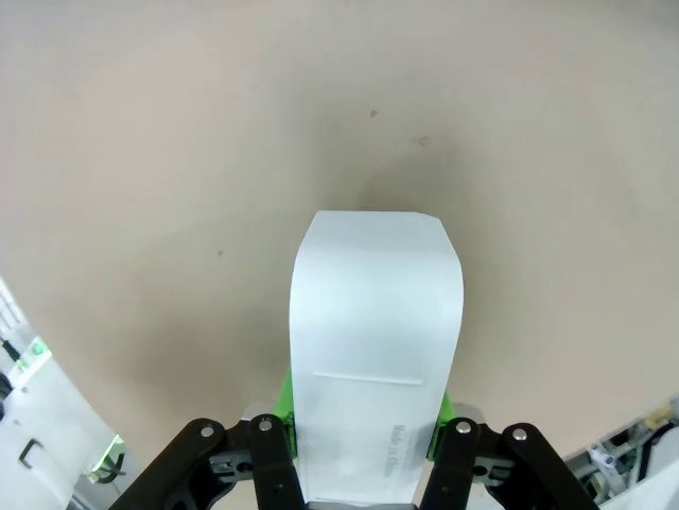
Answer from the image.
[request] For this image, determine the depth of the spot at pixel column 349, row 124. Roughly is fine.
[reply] 0.17 metres.
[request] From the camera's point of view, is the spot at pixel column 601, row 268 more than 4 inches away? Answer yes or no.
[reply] Yes.
